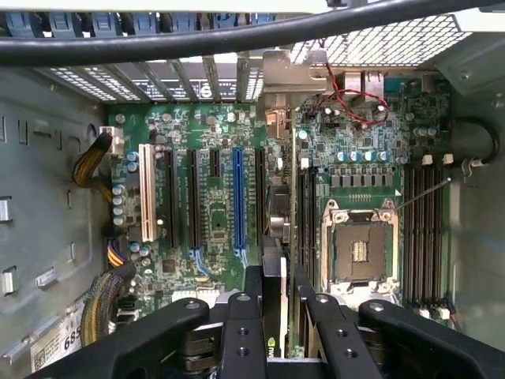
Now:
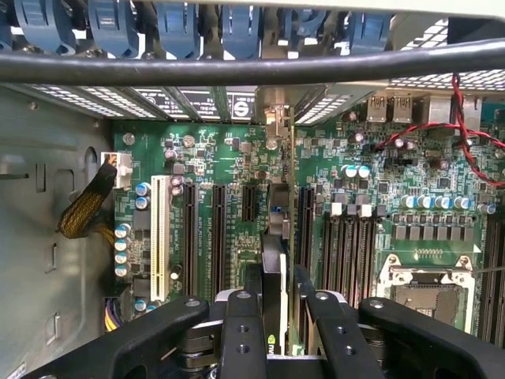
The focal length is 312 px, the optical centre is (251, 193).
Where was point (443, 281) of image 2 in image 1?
[372, 219]
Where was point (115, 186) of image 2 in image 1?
[111, 152]
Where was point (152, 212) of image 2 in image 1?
[141, 173]
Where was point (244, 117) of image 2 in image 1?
[208, 97]
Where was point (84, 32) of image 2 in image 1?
[88, 33]
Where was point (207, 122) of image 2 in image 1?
[181, 103]
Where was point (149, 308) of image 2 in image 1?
[142, 249]
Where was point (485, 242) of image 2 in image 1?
[404, 187]
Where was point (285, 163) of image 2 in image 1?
[242, 131]
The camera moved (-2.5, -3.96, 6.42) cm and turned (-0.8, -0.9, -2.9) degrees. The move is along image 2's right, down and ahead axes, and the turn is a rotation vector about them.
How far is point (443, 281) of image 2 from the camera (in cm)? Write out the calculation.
In image 1: (372, 219)
Lens distortion: small
With the camera's turn undone = (372, 219) rotated by (0.8, 0.9, 2.9) degrees = (376, 221)
Disparity in x = 376 - 443 = -67 px
Pixels from centre = 376 - 251 = 125 px
Depth = (focal length × move right - pixels from centre × move ahead) / disparity = (312 × (-2.5) - 125 × 6.42) / (-67) = (-780 - 802.5) / (-67) = -1582.5 / (-67) = 23.6 cm
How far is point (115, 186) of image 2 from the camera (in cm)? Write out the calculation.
In image 1: (111, 152)
Lens distortion: small
With the camera's turn undone = (111, 152) rotated by (0.8, 0.9, 2.9) degrees = (119, 141)
Disparity in y = 141 - 186 = -45 px
Pixels from centre = 141 - 193 = -52 px
Depth = (focal length × move down - pixels from centre × move ahead) / disparity = (312 × (-3.96) - (-52) × 6.42) / (-45) = (-1235.52 - (-333.84)) / (-45) = -901.68 / (-45) = 20.0 cm
